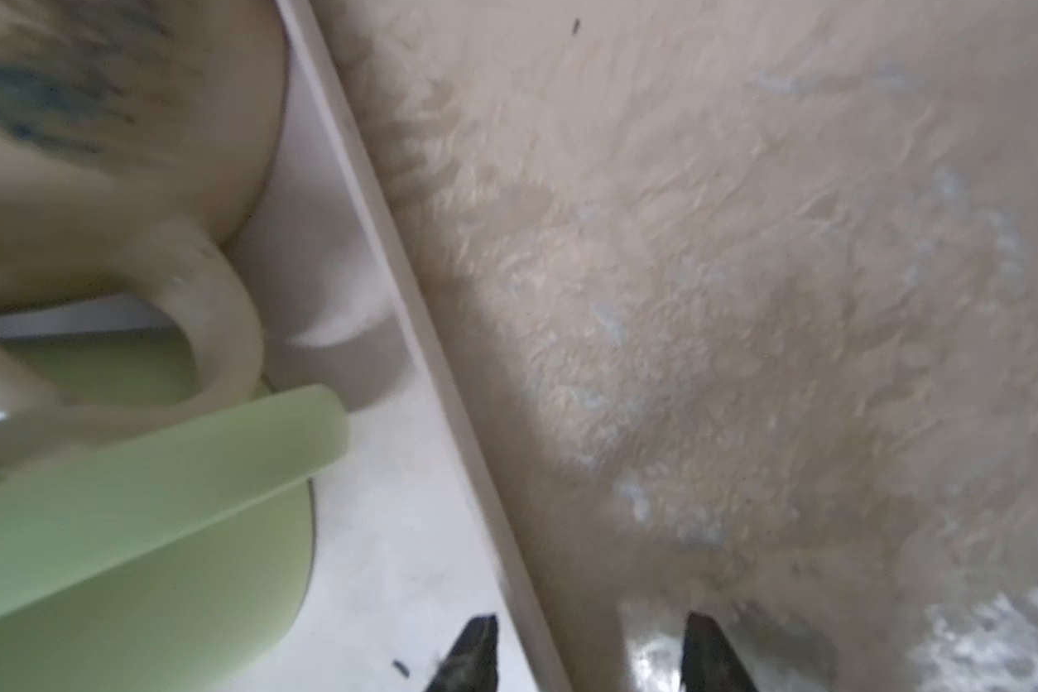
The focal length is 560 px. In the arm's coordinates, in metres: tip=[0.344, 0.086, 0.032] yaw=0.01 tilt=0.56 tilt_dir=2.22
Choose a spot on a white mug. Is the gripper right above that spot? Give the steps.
White mug: at (45, 40)
Going straight down, the gripper lands at: (612, 612)
Offset right in the image: about -0.066 m
Offset up in the image: about 0.090 m
Image right, in the arm's axes = (cos(yaw), sin(yaw)) = (cos(0.01), sin(0.01)) = (1.000, 0.010)
Image up, in the arm's axes = (-sin(yaw), cos(yaw)) = (-0.010, 1.000)
Move = offset right * image right + offset up * image up = -0.066 * (1.000, 0.010) + 0.090 * (-0.010, 1.000) = (-0.067, 0.089) m
Target = tip + move = (0.344, 0.086) + (-0.067, 0.089) = (0.277, 0.175) m
Length of the move = sqrt((-0.067)^2 + 0.089^2) = 0.111 m
Lined up (within 0.02 m)? 0.111 >= 0.02, so no
